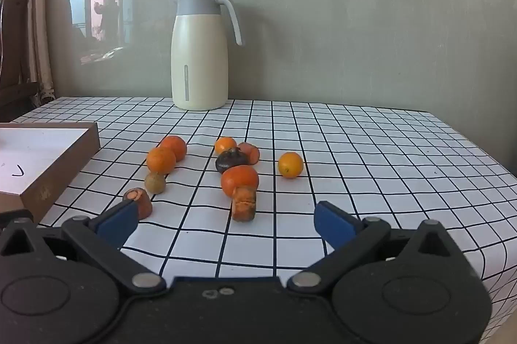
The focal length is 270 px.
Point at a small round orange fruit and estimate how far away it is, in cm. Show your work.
Location: (291, 164)
Opposite edges: (277, 165), (303, 165)
Apparent size = 303 - 277 = 26 px
True size ≈ 3.3 cm
Distance = focal length · true size / apparent size = 270 · 3.3 / 26 = 34.3 cm
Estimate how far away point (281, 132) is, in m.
0.491
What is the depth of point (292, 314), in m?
0.046
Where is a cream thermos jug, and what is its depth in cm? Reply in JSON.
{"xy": [198, 43], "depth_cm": 54.8}
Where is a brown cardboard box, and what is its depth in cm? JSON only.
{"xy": [2, 166], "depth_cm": 34.0}
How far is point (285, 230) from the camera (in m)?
0.255
